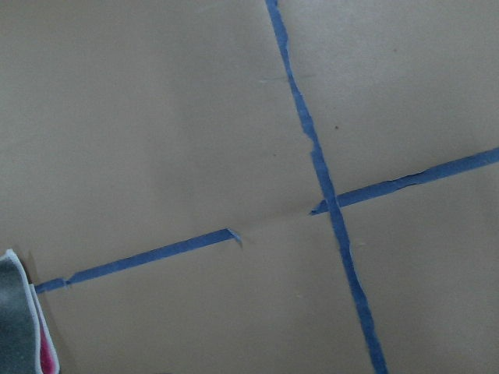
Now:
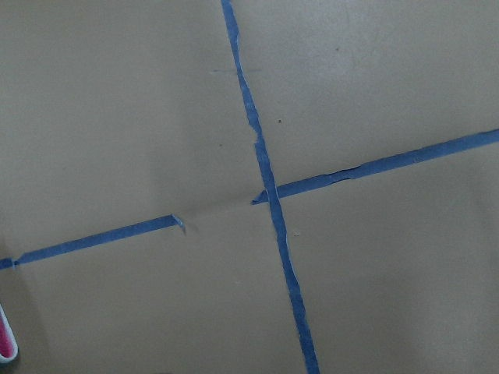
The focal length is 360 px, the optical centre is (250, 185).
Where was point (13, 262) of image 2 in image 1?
[65, 282]
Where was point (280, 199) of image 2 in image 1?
[341, 208]
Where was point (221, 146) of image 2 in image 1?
[275, 155]
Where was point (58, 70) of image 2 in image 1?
[101, 86]
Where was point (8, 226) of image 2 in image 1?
[57, 245]
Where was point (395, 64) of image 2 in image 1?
[459, 63]
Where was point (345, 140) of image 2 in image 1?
[408, 144]
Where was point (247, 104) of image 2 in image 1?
[301, 111]
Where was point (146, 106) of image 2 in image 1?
[194, 118]
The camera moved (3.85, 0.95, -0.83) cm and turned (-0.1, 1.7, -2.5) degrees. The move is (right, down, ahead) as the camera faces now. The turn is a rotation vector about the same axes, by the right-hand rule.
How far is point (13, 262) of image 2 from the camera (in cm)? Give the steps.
Match in image 1: (65, 282)
Lens distortion: small
Without the rotation = (65, 282) rotated by (0.1, -1.7, 2.5) degrees = (47, 274)
Parallax in x = 47 − 13 = 34 px
Pixels from centre = 47 − 250 = -203 px
Depth = (focal length × move right − pixels from centre × move ahead) / parallax = (360 × 3.85 − (-203) × (-0.83)) / 34 = (1386 − 168.49) / 34 = 1217.51 / 34 = 35.8 cm
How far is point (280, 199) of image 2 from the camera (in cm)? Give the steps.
Match in image 1: (341, 208)
Lens distortion: small
Without the rotation = (341, 208) rotated by (0.1, -1.7, 2.5) degrees = (329, 211)
Parallax in x = 329 − 280 = 49 px
Pixels from centre = 329 − 250 = 79 px
Depth = (focal length × move right − pixels from centre × move ahead) / parallax = (360 × 3.85 − 79 × (-0.83)) / 49 = (1386 − (-65.57)) / 49 = 1451.57 / 49 = 29.6 cm
